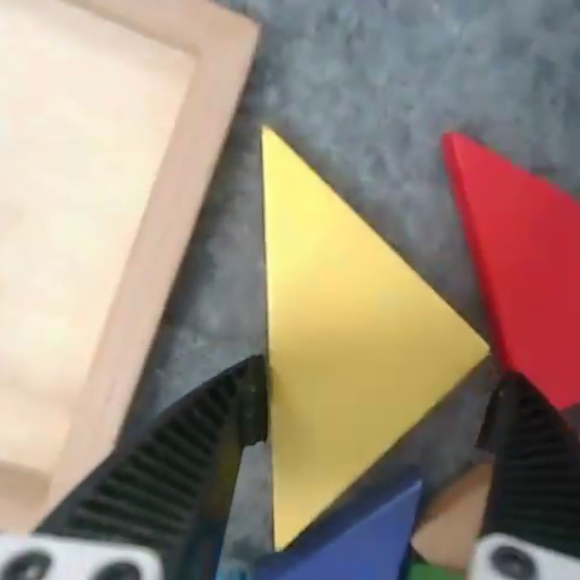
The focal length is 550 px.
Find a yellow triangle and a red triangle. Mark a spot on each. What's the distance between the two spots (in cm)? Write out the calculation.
Yellow triangle: at (348, 363), depth ≈ 11.9 cm
Red triangle: at (563, 290), depth ≈ 12.3 cm
Gap across the image ≈ 5.1 cm
Depth gap = 12.3 − 11.9 = 0.4 cm
Distance = √(gap across the image² + depth gap²) = √(5.1² + 0.4²) = 5.1 cm
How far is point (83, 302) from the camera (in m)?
0.12
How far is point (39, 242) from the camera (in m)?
0.12
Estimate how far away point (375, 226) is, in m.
0.13
